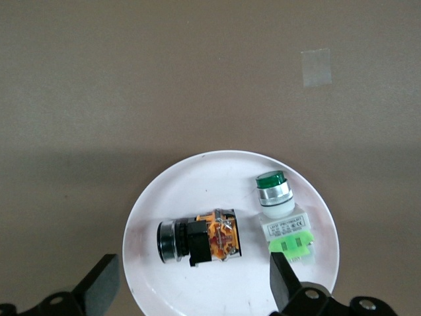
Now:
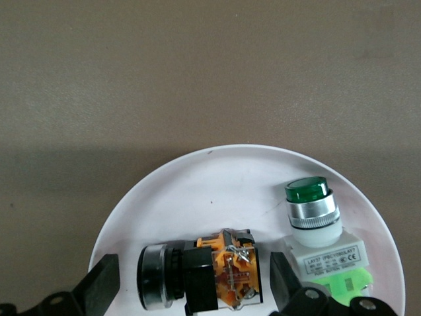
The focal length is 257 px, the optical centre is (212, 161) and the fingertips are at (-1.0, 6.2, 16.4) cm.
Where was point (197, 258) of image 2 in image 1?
[196, 228]
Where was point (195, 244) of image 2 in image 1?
[195, 219]
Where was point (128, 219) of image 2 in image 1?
[148, 205]
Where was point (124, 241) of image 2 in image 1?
[146, 219]
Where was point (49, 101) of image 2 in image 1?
[90, 123]
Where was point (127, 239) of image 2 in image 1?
[148, 218]
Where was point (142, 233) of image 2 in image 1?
[158, 213]
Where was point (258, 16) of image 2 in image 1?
[235, 58]
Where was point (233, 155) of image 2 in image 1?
[220, 157]
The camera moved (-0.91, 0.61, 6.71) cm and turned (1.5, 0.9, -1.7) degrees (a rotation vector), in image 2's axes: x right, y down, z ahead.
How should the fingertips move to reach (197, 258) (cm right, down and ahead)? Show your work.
Same point in image 1: (196, 228)
Lens distortion: small
Corrected for the turn = (196, 228) rotated by (-1.5, -0.9, 1.7) degrees = (190, 235)
Shift in y = 235 - 258 = -23 px
Pixels from centre = 235 - 161 = 74 px
Depth = (focal length · move down - pixels from centre · move ahead) / shift = (257 · 0.61 - 74 · 6.71) / (-23) = (156.77 - 496.54) / (-23) = -339.77 / (-23) = 14.8 cm
Right of the camera = (x - centre x) · depth / focal length = (197 - 212) · 14.8 / 257 = -0.9 cm
Down from the camera = (y - centre y) · depth / focal length = (258 - 161) · 14.8 / 257 = 5.6 cm
From the fingertips = (right, down, depth) - fingertips = (-0.9, 5.6, 14.8) - (-1.0, 6.2, 16.4) = (0.1, -0.6, -1.6) cm
Is that point where the fingertips would close? yes
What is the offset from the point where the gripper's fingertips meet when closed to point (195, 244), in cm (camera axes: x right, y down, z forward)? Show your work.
Same point in image 1: (195, 219)
Lens distortion: small
Corrected for the turn = (195, 219) rotated by (-1.5, -0.9, 1.7) degrees = (189, 226)
Shift in y = 226 - 244 = -18 px
Pixels from centre = 226 - 161 = 65 px
Depth = (focal length · move down - pixels from centre · move ahead) / shift = (257 · 0.61 - 65 · 6.71) / (-18) = (156.77 - 436.15) / (-18) = -279.38 / (-18) = 15.5 cm
Right of the camera = (x - centre x) · depth / focal length = (195 - 212) · 15.5 / 257 = -1.0 cm
Down from the camera = (y - centre y) · depth / focal length = (244 - 161) · 15.5 / 257 = 5.0 cm
From the fingertips = (right, down, depth) - fingertips = (-1.0, 5.0, 15.5) - (-1.0, 6.2, 16.4) = (0.0, -1.2, -0.9) cm
Is that point where the fingertips would close? maybe
